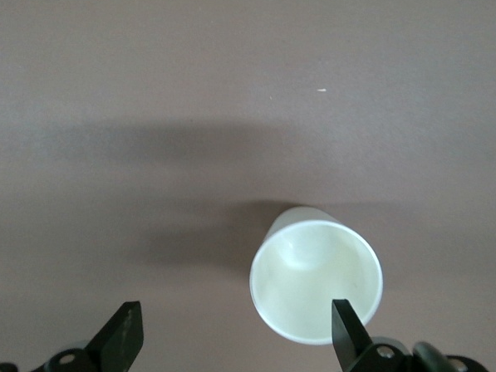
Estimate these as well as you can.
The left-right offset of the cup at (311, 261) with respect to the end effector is 0.06 m to the right.
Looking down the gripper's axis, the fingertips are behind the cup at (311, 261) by 0.10 m.
